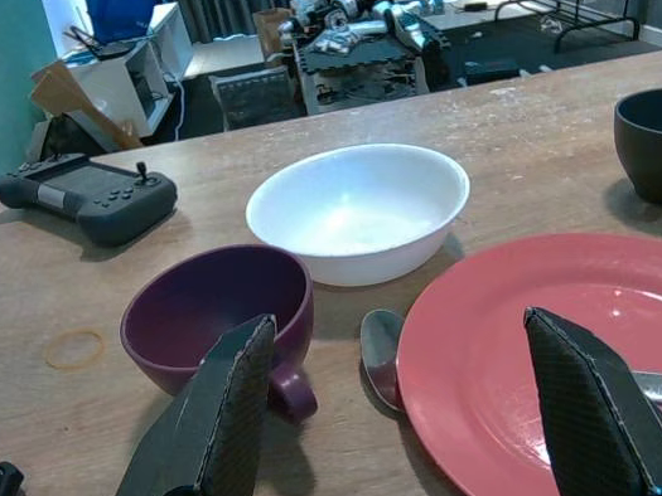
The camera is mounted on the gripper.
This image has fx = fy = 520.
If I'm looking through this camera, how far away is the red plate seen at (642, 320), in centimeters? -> 28.0 cm.
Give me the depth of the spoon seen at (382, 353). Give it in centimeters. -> 28.6 cm.
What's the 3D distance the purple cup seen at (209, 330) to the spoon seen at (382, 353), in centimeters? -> 10.2 cm.
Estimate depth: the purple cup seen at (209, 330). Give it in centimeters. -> 30.4 cm.
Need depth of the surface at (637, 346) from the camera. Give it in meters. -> 0.266 m.
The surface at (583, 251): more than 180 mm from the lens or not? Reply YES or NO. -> YES.
